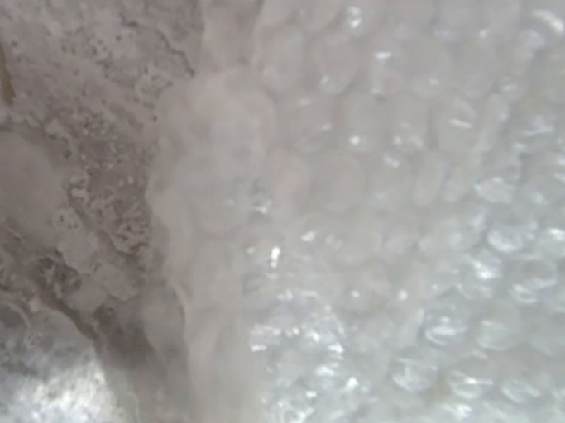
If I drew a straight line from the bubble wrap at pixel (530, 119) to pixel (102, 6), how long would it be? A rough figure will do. ~90 millimetres.
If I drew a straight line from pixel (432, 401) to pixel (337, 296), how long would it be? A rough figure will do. ~38 millimetres.
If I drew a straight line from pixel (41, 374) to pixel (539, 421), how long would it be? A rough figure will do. ~123 millimetres.
